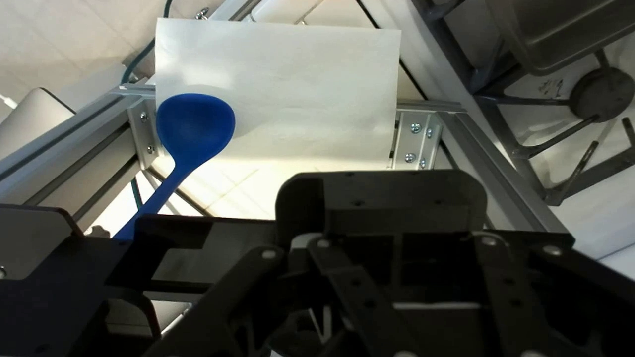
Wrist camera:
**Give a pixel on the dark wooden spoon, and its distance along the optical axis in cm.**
I'd need a view that shows the dark wooden spoon, and this one doesn't.

